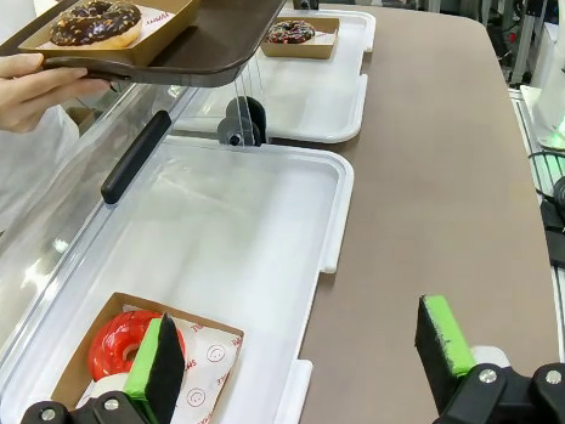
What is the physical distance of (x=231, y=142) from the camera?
1.846ft

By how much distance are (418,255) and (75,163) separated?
35.9 cm

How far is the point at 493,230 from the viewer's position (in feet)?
1.605

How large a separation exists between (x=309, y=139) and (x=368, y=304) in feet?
0.811

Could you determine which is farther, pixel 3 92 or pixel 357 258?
pixel 357 258

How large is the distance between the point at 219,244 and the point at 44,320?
0.268 metres

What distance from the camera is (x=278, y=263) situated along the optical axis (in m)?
0.472

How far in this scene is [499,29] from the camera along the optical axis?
2.309 metres

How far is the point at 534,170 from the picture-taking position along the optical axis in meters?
0.759

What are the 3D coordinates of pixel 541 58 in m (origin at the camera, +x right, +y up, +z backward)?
(1.375, 0.778, -1.944)

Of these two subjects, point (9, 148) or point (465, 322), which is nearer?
point (465, 322)

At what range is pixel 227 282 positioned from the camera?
0.458m

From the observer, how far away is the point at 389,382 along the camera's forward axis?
378 millimetres

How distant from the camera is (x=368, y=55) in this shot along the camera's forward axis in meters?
0.782

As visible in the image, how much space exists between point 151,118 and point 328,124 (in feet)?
1.142

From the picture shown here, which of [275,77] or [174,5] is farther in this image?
[275,77]

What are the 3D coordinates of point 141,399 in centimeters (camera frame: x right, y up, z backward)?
(-3.4, -4.7, -9.9)

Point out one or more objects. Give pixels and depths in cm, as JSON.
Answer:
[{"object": "red donut", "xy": [119, 344], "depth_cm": 36.9}]
